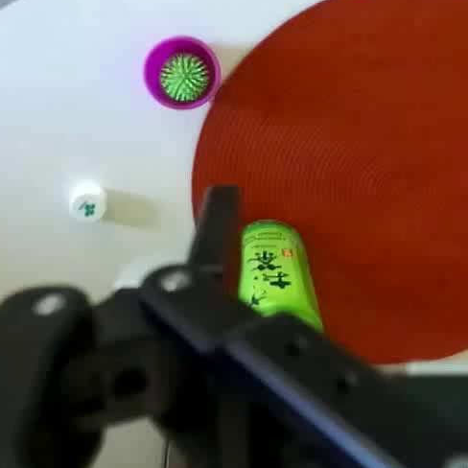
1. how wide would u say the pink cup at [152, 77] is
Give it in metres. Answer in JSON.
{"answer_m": 0.060}
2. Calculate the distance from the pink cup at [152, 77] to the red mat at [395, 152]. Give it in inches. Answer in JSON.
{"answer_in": 8.5}
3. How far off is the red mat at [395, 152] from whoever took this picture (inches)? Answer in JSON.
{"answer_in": 24.1}
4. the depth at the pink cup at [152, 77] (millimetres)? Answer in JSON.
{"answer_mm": 550}
